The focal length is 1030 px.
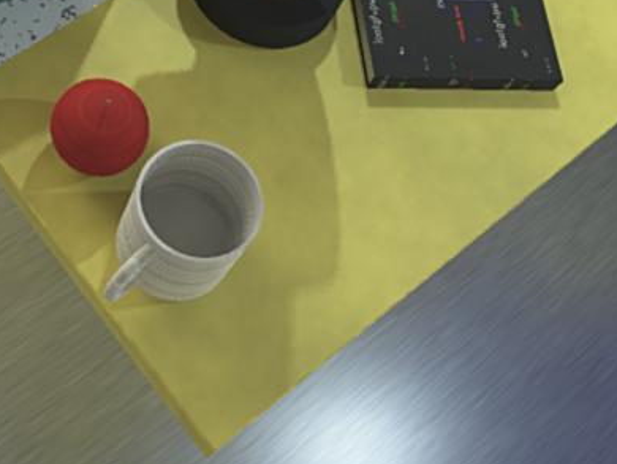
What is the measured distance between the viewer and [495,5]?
0.94 m

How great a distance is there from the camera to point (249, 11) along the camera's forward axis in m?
0.84

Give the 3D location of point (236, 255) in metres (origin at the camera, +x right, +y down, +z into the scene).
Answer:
(-0.049, 0.016, 0.705)

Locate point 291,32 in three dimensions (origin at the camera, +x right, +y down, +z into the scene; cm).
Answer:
(-1.4, -16.5, 84.8)

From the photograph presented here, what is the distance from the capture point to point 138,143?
750 mm

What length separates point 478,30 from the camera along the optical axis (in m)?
0.93

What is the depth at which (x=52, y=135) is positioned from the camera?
745 mm

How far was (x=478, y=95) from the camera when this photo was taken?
3.032ft

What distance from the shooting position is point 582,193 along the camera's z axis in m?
1.84

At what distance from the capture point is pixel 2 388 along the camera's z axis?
4.650 ft

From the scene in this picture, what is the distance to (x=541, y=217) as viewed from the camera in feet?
5.88
